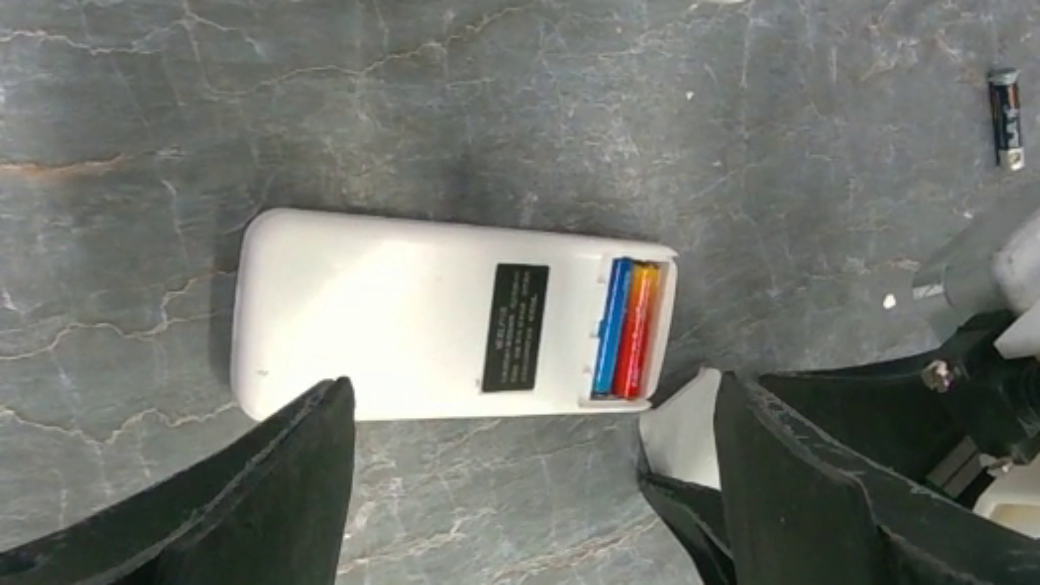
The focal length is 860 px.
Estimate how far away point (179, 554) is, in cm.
8.0
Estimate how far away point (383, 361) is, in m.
0.222
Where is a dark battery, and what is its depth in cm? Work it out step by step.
Position in the image: (1005, 78)
Endpoints: (1002, 68), (1009, 168)
Size in pixels = sqrt((1009 - 1002)^2 + (168 - 68)^2) = 100 px
Actual size ≈ 4.3 cm
Depth = focal length * actual size / size in pixels = 860 * 4.3 / 100 = 37.0 cm
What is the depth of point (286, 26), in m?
0.211
